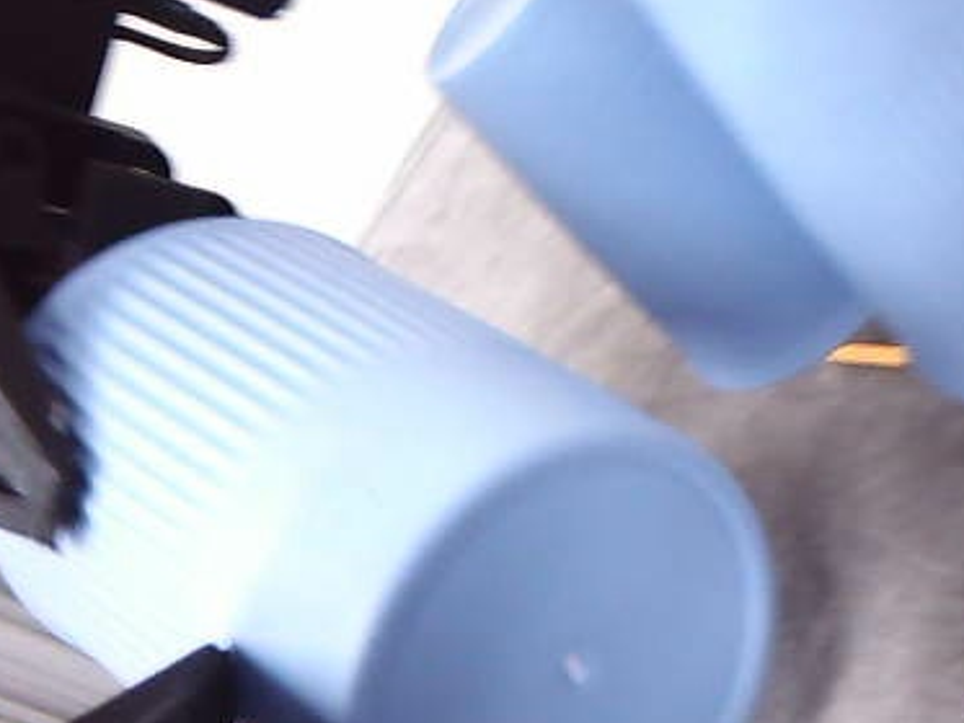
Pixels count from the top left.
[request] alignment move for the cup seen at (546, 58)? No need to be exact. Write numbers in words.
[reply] left one centimetre, up five centimetres
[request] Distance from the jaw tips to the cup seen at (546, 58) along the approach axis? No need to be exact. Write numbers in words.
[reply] fifteen centimetres
